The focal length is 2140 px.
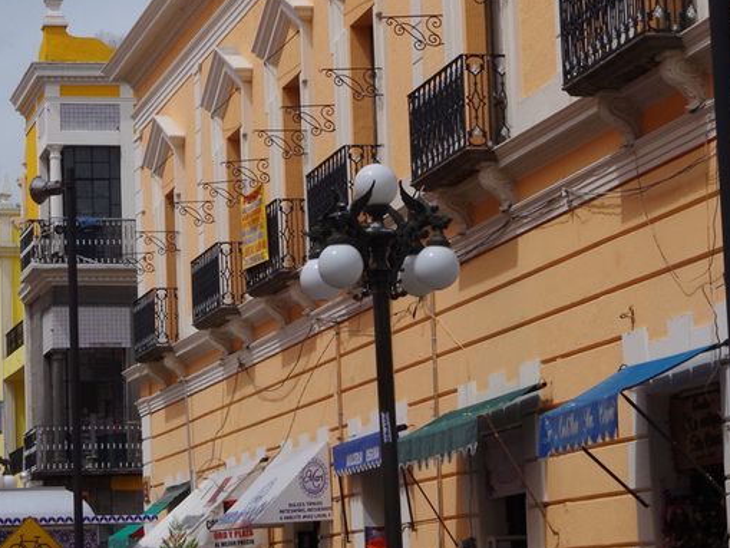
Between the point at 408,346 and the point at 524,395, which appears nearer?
the point at 524,395

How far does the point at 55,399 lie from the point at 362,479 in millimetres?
25241

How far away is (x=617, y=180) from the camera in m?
18.0

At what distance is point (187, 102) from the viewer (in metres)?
33.1

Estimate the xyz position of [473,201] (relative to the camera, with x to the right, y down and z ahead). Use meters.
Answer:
(1.08, -0.72, 21.31)

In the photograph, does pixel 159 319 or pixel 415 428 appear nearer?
pixel 415 428

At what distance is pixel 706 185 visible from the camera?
16.4 m

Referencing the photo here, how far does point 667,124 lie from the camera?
17.0 m

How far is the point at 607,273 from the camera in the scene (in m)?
18.2

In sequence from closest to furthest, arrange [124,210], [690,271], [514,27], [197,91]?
[690,271] < [514,27] < [197,91] < [124,210]

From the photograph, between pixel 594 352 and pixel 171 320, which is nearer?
pixel 594 352

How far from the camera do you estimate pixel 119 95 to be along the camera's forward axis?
48.9m

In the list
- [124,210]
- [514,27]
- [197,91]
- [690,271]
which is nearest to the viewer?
[690,271]

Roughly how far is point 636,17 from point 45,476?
3421 centimetres

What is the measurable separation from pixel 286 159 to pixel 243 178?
2.23 m

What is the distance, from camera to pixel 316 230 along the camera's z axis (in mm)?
15269

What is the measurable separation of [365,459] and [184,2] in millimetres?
11036

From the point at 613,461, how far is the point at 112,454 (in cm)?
3116

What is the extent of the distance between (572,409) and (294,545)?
37.8 feet

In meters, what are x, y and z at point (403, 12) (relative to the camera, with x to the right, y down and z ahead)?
(0.42, -2.86, 23.42)

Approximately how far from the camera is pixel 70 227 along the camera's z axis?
26.4m

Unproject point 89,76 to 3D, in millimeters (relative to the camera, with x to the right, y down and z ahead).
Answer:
(-6294, -4509, 48759)

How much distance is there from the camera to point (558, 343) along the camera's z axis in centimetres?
1925
